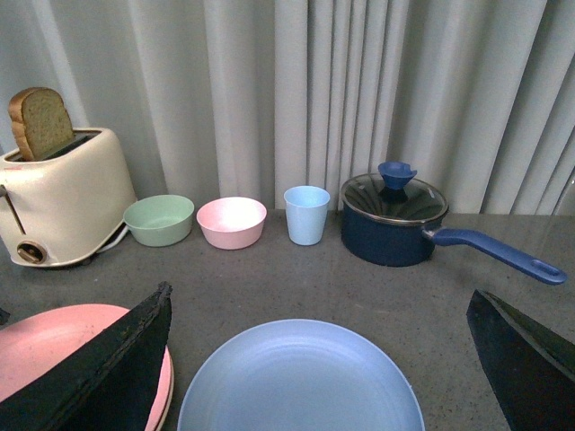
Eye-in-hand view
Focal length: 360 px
How far above or below the gripper's pointing line is the pink plate at x=34, y=343 in the wrist camera image? Down 0.254 metres.
which way to nudge the arm for the pink plate at x=34, y=343, left or right Left.
how far do I still have to push forward to be even with the pink plate at x=34, y=343 0.201 metres.
